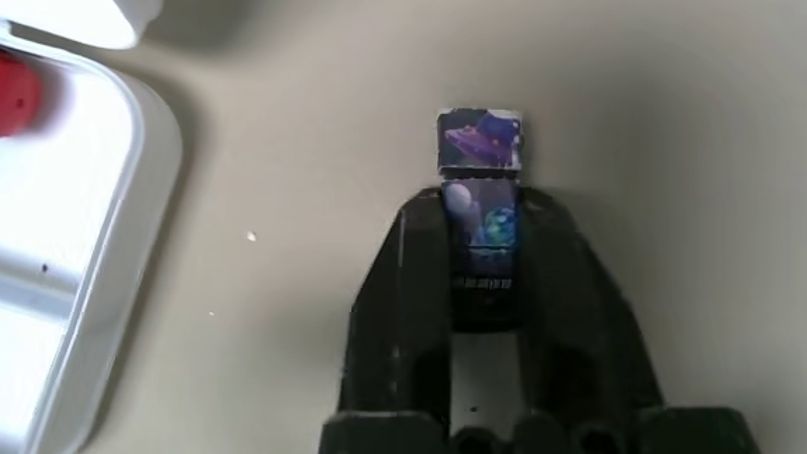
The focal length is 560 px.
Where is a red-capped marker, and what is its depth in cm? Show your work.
Position in the image: (14, 82)
Endpoints: (16, 58), (16, 132)
Span in the image = 132 - 58 = 74 px
Physical span ≈ 1.5 cm
Distance = focal length · physical span / span in the image = 560 · 1.5 / 74 = 11.4 cm
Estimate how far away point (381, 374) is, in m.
0.072
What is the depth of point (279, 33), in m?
0.123
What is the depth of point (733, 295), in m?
0.116
